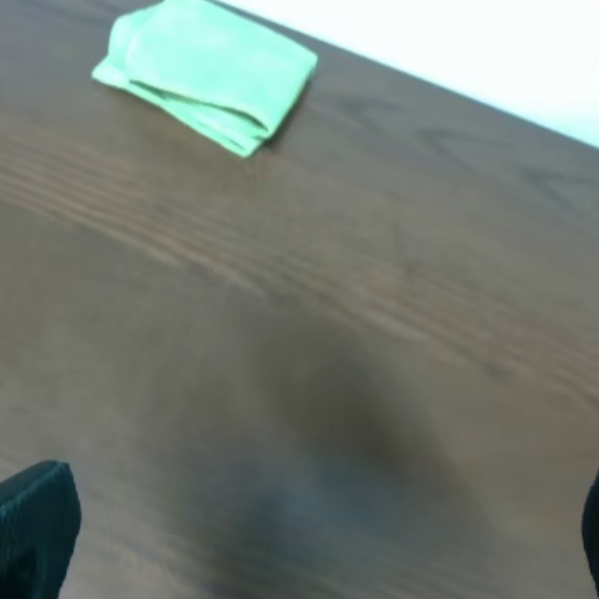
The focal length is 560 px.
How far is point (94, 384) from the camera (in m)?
0.314
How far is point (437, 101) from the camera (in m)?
0.580
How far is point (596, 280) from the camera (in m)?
0.482
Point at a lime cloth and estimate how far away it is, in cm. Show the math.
Position in the image: (195, 58)
Edge pixels: (118, 20), (289, 110)
Size in pixels = √((289 − 118)² + (110 − 20)²) = 193 px
Actual size ≈ 16.3 cm
Distance = focal length × actual size ÷ size in pixels = 560 × 16.3 ÷ 193 = 47.3 cm
